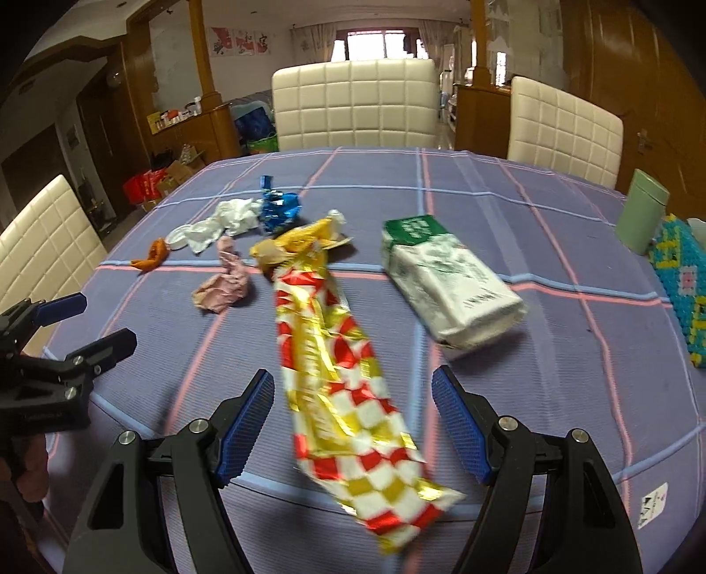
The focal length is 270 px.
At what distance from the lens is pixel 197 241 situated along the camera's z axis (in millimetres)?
262

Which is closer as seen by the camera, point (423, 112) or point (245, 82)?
point (423, 112)

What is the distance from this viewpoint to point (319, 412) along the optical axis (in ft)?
0.420

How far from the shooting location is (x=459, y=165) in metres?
0.379

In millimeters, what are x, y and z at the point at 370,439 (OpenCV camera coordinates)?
(9, 69, 122)

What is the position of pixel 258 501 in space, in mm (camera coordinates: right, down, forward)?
(-49, 106, 107)

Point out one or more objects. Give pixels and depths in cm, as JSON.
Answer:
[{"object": "long red-and-gold wrapper", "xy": [335, 366], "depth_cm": 15.2}]

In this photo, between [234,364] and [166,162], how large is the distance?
8.364 ft

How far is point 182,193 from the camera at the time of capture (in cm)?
41.4

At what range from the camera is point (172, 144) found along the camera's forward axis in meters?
1.748

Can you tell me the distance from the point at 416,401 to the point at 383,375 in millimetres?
25

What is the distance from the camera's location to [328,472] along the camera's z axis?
0.104 metres

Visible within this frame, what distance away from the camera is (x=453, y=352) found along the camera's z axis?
0.162 meters

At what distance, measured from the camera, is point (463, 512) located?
0.096 m

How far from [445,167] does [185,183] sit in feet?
1.676

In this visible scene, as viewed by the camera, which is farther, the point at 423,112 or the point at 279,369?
the point at 423,112

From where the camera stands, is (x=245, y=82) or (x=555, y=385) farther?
(x=245, y=82)

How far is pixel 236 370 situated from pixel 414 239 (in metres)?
0.149
